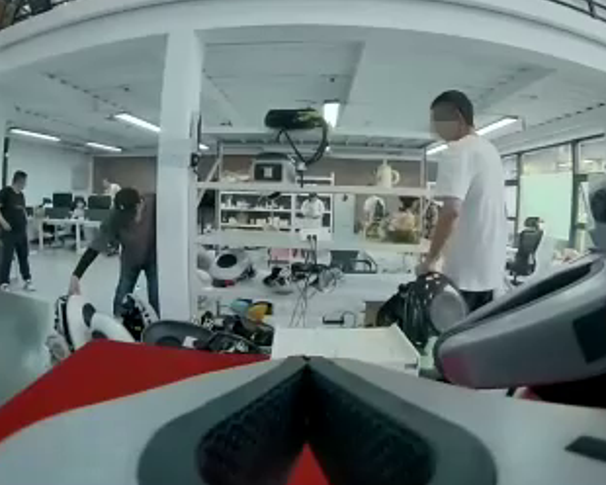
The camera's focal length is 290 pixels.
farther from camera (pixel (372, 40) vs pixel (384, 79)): pixel (384, 79)
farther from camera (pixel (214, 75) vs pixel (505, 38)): pixel (214, 75)
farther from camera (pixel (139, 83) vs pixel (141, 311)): pixel (139, 83)
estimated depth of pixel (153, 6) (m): 1.83
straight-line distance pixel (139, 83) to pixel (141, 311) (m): 3.19
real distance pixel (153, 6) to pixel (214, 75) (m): 1.49
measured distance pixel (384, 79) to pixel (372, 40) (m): 1.29
